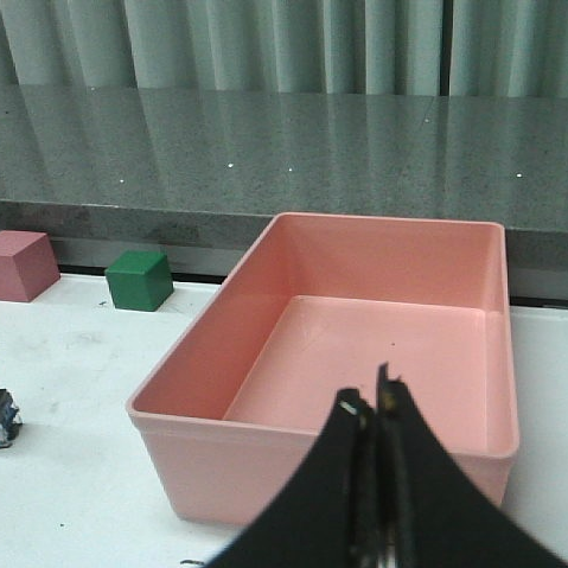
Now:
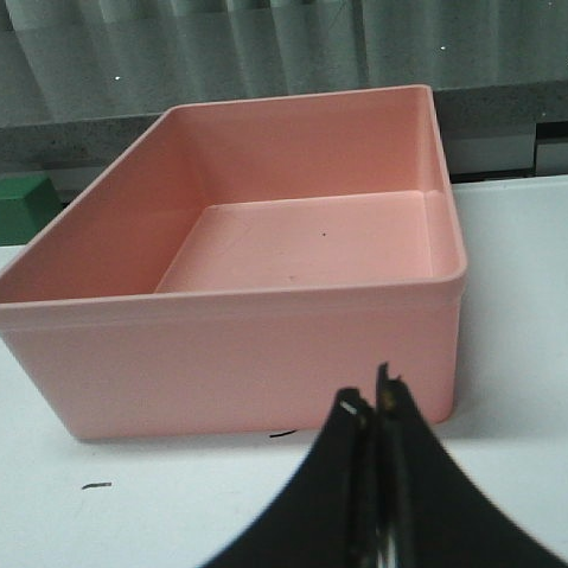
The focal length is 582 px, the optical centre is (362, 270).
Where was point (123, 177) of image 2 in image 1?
[237, 284]
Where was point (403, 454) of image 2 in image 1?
on the gripper
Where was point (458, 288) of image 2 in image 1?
[508, 463]
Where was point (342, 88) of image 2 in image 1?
[424, 210]
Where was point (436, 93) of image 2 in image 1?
[508, 231]
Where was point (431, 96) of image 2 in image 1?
[503, 234]
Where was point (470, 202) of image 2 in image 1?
[526, 328]
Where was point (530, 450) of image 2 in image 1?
out of view
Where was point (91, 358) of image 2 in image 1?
[206, 461]
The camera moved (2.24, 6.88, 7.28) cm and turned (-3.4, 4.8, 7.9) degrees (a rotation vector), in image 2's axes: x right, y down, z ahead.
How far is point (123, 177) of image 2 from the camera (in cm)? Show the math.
In image 1: (237, 284)
Lens distortion: small
Corrected for the turn = (237, 284) rotated by (3.4, -4.8, -7.9) degrees = (186, 270)
Parallax in y = 270 - 177 = 93 px
Pixels from centre = 270 - 270 = 0 px
Depth = (focal length × move down - pixels from centre × move ahead) / parallax = (582 × 6.88 - 0 × 7.28) / 93 = (4004.16 - 0) / 93 = 4004.16 / 93 = 43.1 cm
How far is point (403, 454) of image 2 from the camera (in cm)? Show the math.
In image 1: it moves with the camera, so can't triangulate
Depth ≈ 8.6 cm
